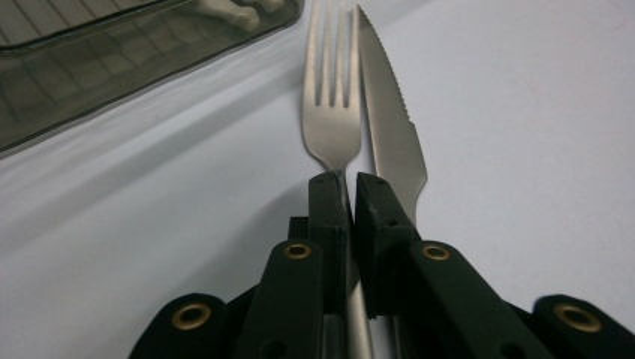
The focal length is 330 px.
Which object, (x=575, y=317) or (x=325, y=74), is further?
(x=325, y=74)

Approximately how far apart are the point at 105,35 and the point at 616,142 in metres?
0.21

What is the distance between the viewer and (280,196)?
0.12m

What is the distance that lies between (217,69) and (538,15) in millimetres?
184

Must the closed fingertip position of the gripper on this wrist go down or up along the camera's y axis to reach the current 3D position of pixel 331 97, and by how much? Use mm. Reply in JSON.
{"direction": "up", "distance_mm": 42}

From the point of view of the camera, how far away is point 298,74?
141 millimetres

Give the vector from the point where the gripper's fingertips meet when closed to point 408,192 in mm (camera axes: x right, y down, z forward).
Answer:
(25, -3, 9)

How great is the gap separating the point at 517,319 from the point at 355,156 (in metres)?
0.07

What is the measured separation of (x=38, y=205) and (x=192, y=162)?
0.05 metres

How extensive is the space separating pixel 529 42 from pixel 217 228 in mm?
186

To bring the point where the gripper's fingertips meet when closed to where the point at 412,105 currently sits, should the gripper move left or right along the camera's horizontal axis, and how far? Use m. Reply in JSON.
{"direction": "right", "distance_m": 0.032}

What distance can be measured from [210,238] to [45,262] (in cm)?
4.7

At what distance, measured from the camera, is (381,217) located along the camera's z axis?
0.08 metres

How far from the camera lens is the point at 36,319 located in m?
0.09

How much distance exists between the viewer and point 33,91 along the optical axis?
0.312ft

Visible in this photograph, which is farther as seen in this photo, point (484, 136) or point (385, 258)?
point (484, 136)

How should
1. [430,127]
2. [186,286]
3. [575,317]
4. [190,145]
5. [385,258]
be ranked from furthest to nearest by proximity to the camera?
1. [430,127]
2. [190,145]
3. [186,286]
4. [385,258]
5. [575,317]

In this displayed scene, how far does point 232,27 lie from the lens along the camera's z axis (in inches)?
5.17

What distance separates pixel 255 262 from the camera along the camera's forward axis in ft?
0.34

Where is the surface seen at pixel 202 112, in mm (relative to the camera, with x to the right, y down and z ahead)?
(-44, -26, 125)

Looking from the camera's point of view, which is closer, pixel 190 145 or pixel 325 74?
pixel 190 145

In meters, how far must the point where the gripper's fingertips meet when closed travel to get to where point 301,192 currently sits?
0.02

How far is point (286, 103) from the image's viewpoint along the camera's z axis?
0.13 metres

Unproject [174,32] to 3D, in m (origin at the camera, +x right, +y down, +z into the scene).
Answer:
(-0.051, -0.052, 0.114)

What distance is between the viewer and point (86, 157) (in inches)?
4.33

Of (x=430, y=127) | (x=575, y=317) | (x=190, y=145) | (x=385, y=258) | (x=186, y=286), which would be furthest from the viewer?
(x=430, y=127)

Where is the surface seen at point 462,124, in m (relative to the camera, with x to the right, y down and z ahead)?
(0.063, -0.024, 0.142)
